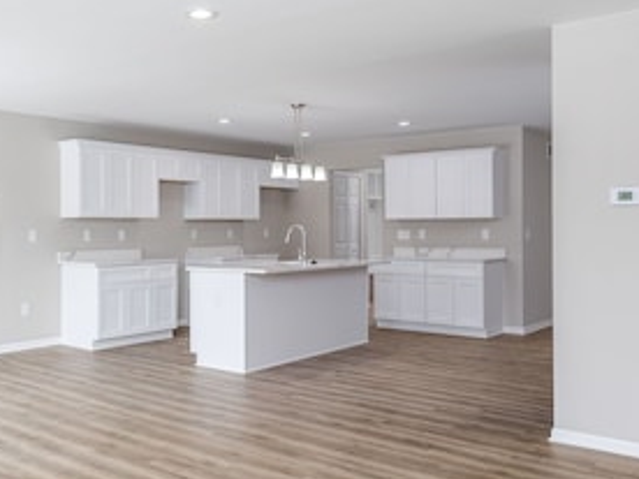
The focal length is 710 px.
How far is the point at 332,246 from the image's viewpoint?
10920 millimetres

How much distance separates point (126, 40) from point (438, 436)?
3.10 metres

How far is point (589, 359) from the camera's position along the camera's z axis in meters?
4.34

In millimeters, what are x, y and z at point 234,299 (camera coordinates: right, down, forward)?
(-760, 521, 6155)

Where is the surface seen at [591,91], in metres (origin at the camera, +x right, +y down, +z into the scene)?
(1.49, -0.84, 4.29)

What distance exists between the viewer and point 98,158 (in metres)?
7.36

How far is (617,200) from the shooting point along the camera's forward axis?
4230 millimetres

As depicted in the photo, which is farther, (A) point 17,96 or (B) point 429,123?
(B) point 429,123

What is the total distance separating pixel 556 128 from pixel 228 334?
3.19 m

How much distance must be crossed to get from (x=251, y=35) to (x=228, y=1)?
0.68m

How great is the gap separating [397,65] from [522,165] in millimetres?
3757

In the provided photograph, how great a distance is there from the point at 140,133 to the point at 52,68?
348 centimetres

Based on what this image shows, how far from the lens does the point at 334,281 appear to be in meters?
7.26

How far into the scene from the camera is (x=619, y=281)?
4248 mm

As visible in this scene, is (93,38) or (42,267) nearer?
(93,38)

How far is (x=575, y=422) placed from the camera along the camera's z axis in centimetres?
439

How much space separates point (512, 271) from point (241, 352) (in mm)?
3945

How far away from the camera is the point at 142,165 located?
7.90m

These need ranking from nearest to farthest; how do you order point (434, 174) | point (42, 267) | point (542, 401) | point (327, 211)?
point (542, 401) < point (42, 267) < point (434, 174) < point (327, 211)

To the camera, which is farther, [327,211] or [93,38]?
[327,211]

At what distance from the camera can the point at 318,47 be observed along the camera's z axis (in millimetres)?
4709

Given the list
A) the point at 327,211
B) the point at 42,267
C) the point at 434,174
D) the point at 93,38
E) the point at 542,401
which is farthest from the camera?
the point at 327,211

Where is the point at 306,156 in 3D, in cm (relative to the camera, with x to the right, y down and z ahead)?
(-24, -123, 1054)
